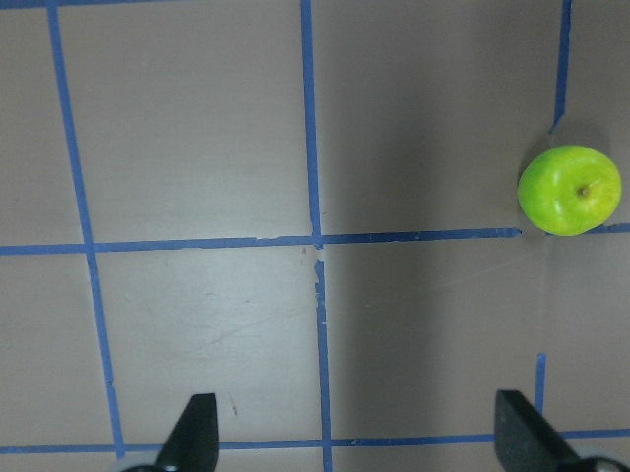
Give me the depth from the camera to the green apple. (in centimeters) 40.7 cm
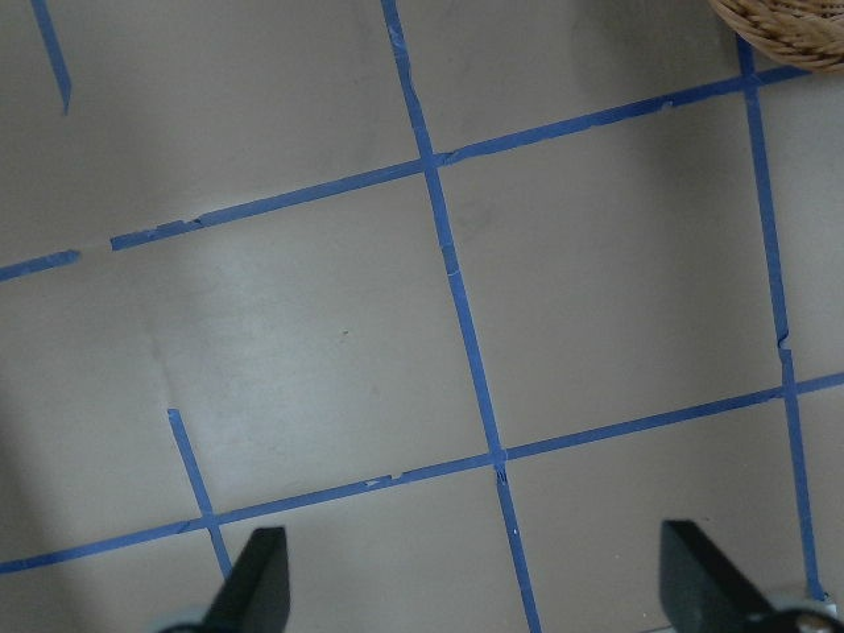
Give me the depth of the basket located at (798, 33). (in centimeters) 38.4 cm
